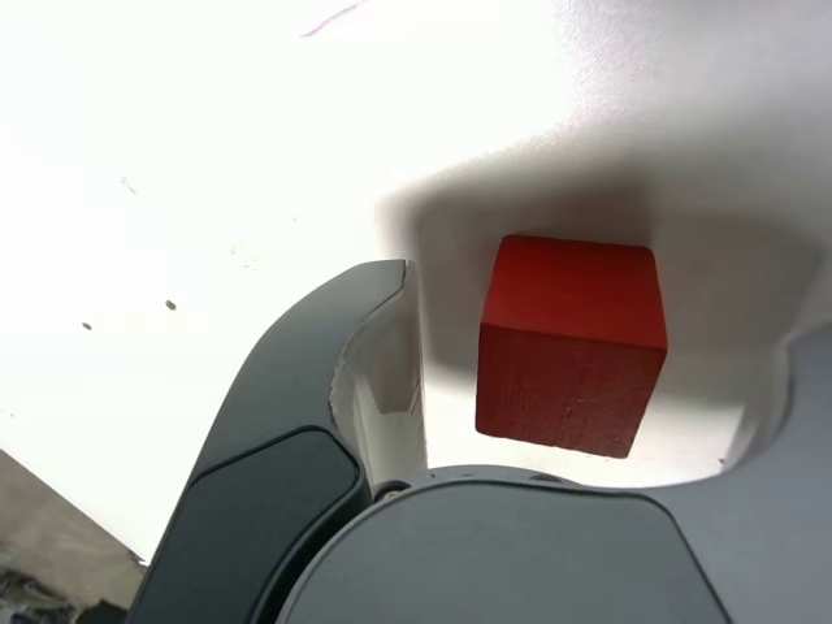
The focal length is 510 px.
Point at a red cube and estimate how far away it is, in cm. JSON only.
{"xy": [573, 338], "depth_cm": 10.9}
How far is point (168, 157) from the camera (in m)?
0.156
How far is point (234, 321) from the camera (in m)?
0.198
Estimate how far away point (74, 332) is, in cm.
23.4
